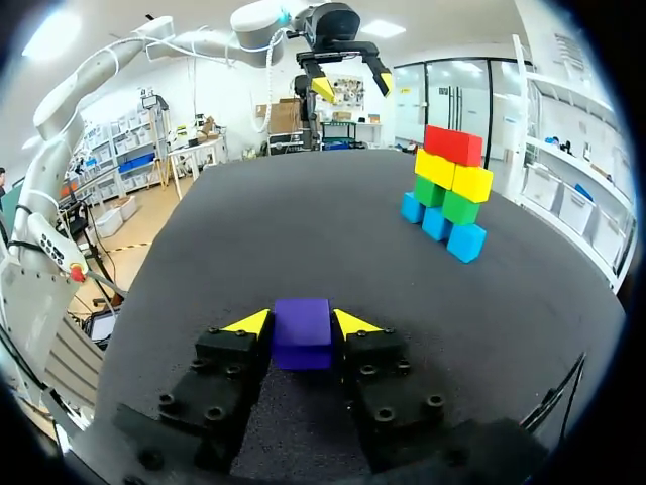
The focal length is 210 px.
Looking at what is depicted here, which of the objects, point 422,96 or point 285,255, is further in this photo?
point 422,96

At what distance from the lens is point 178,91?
280.5cm

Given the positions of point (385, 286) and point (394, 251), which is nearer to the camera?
point (385, 286)

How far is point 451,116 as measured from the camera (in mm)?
2903

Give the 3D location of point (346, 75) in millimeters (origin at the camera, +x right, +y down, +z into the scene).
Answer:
(808, -3453, 3608)

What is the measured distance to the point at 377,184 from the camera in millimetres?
368

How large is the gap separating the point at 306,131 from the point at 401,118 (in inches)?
131.02

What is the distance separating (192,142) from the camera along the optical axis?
168.1 cm

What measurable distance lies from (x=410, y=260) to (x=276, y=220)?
0.521ft

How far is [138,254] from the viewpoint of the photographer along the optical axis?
57.53 inches

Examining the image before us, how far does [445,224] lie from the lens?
19.5 cm

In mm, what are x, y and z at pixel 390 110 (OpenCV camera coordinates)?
(1945, -3001, 4242)

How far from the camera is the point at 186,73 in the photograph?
2.666 metres

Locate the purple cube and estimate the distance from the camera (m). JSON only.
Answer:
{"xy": [302, 333], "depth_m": 0.090}

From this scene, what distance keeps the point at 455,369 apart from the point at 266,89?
14.669 ft

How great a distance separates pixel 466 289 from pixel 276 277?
16.5 centimetres

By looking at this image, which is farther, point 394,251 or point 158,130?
point 158,130

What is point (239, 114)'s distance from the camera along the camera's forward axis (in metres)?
3.456
